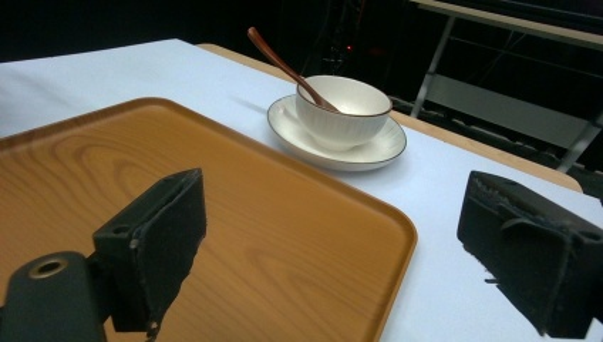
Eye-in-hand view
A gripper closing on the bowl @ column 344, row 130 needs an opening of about 10.1 centimeters.
